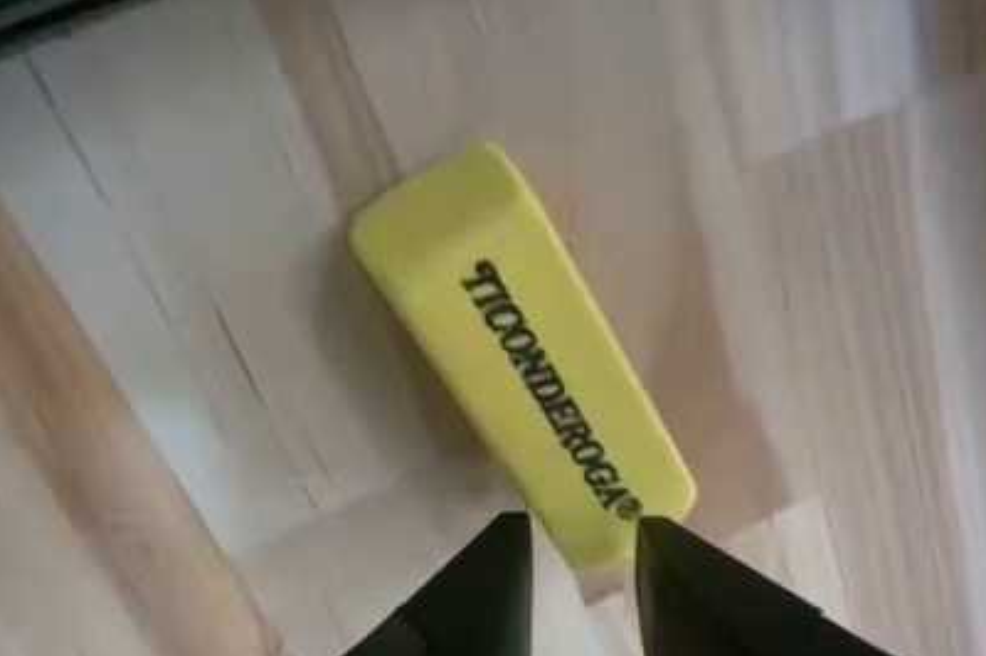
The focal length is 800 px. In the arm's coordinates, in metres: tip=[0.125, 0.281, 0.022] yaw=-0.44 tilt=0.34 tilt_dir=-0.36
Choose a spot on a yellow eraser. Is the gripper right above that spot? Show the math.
Yellow eraser: at (523, 358)
Going straight down, the gripper lands at: (585, 545)
Error right in the image ≈ -0.009 m
Error up in the image ≈ 0.028 m
Image right, in the arm's axes = (cos(yaw), sin(yaw)) = (cos(-0.44), sin(-0.44)) = (0.905, -0.426)
Image up, in the arm's axes = (-sin(yaw), cos(yaw)) = (0.426, 0.905)
Move = error right * image right + error up * image up = -0.009 * (0.905, -0.426) + 0.028 * (0.426, 0.905) = (0.004, 0.029) m
New position = tip + move = (0.125, 0.281) + (0.004, 0.029) = (0.129, 0.310) m
Distance to move = sqrt(0.004^2 + 0.029^2) = 0.029 m
Lined up (within 0.02 m)? 0.029 >= 0.02, so no
